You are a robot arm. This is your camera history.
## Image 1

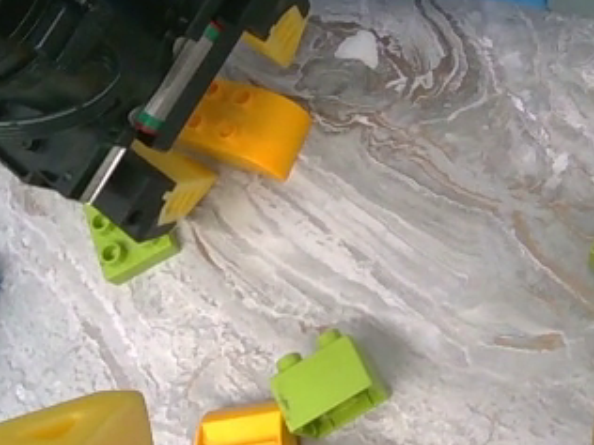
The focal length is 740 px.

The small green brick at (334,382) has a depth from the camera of 24.8 centimeters.
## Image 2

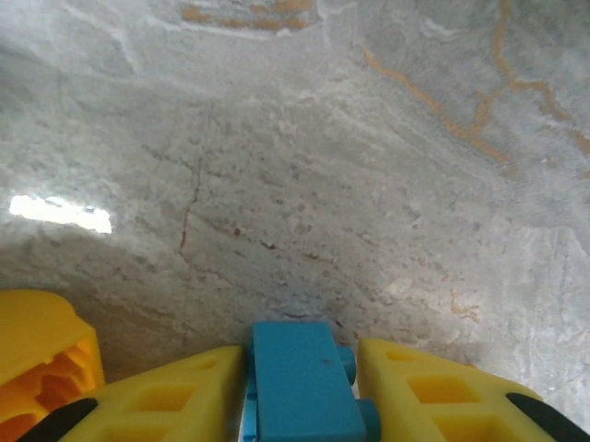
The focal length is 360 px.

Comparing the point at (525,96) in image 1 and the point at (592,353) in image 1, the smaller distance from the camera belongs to the point at (592,353) in image 1.
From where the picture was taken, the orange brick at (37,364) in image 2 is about 5.9 centimeters away.
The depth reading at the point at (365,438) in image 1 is 27.0 centimeters.
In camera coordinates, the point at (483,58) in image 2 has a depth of 7.4 centimeters.
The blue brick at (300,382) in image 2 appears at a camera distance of 7.0 centimeters.
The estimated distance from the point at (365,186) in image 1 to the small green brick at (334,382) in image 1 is 8.8 centimeters.
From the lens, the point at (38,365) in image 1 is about 32.1 centimeters away.
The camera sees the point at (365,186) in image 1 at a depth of 30.3 centimeters.
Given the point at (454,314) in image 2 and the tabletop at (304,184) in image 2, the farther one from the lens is the point at (454,314) in image 2.
